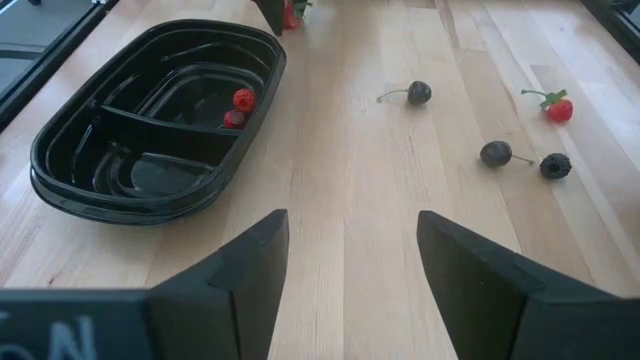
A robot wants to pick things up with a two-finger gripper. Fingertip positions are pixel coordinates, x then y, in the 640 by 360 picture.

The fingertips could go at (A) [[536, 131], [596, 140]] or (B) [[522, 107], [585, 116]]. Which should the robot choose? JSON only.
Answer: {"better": "B", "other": "misses"}

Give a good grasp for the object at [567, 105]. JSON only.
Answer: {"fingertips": [[531, 108], [574, 113]]}

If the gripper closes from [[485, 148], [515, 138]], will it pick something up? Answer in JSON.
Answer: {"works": false, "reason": "finger_hits_object"}

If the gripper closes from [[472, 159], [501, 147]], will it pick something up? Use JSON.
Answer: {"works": true}

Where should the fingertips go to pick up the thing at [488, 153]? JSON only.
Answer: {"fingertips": [[469, 146], [515, 172]]}

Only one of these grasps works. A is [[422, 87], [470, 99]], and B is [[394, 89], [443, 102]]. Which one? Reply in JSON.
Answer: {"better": "B", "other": "misses"}

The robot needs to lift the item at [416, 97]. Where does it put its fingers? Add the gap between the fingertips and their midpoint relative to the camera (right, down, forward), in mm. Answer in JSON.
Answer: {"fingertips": [[401, 93], [434, 98]], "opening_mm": 37, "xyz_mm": [109, -95, 361]}

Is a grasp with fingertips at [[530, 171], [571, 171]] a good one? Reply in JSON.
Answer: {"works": true}

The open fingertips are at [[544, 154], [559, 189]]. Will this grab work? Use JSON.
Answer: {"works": true}

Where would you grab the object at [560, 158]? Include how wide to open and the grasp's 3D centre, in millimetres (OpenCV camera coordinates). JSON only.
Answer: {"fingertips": [[524, 172], [576, 169]], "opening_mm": 53, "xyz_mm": [218, -9, 303]}

